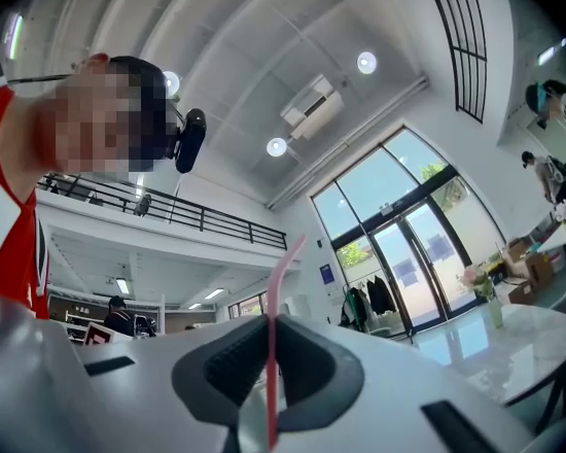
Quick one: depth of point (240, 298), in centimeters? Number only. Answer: 544.7
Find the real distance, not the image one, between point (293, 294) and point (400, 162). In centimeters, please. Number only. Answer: 437.8
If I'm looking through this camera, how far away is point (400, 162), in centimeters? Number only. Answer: 317.5
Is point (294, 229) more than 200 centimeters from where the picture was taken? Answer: yes
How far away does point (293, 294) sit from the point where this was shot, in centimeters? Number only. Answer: 395.1
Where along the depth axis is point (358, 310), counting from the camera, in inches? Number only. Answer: 101.0
